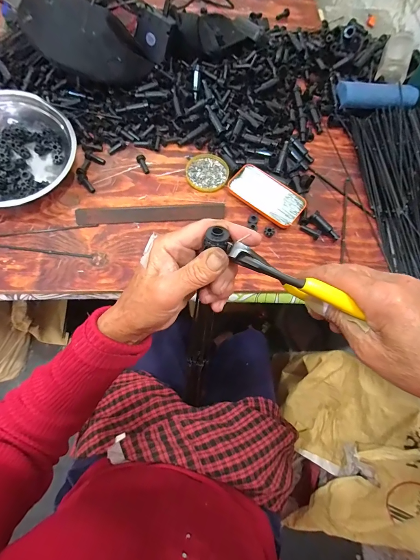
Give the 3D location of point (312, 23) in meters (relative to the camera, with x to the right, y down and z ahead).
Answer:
(0.286, -0.717, 0.789)

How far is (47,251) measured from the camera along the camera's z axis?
49.0 centimetres

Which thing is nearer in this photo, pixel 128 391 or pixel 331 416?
pixel 128 391

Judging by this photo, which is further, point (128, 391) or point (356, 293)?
point (128, 391)

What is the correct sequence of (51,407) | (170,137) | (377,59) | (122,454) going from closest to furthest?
(51,407), (122,454), (170,137), (377,59)

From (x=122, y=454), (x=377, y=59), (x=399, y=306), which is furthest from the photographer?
(x=377, y=59)

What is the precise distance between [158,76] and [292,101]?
30.6 cm

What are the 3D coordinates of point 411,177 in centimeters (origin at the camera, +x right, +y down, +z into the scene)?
(40.0, -20.4, 56.1)

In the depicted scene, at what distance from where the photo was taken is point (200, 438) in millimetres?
465

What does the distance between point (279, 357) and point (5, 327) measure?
1040 mm

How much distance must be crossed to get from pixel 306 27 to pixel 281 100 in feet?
1.114

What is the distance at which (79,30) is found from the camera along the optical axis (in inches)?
21.93

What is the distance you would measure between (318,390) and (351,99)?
66.4 cm

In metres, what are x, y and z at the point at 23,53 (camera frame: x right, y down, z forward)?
(-0.414, -0.502, 0.627)

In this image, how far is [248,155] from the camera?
583 millimetres

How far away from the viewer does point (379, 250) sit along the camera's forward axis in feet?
1.761

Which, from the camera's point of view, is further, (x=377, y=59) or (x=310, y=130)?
(x=377, y=59)

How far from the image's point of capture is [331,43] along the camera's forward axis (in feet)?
2.304

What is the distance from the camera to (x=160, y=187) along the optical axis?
55.5 centimetres

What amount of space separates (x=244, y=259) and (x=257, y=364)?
47.0 cm

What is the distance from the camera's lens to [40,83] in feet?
1.964

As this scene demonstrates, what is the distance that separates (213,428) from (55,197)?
1.657 feet

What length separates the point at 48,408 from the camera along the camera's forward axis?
0.943 feet
